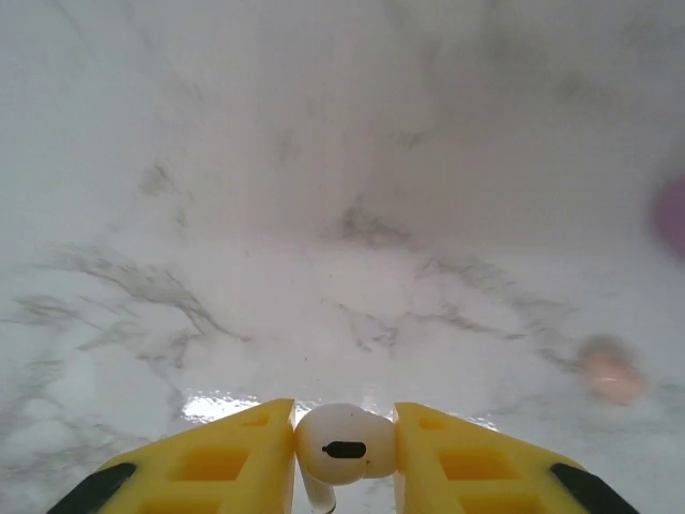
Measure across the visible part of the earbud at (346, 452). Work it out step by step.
Real span ≈ 1.9 cm
Edges: (300, 465), (393, 441)
Span in pixels = √((393 − 300)² + (465 − 441)²) = 96 px
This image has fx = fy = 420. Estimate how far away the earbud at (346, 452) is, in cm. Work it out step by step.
Distance = focal length × real span / span in pixels = 420 × 1.9 / 96 = 8.3 cm
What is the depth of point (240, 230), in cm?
17.6
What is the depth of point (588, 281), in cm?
16.4
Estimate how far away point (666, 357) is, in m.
0.165
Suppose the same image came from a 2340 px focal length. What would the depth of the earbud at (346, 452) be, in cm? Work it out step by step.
Distance = focal length × real span / span in pixels = 2340 × 1.9 / 96 = 46.3 cm
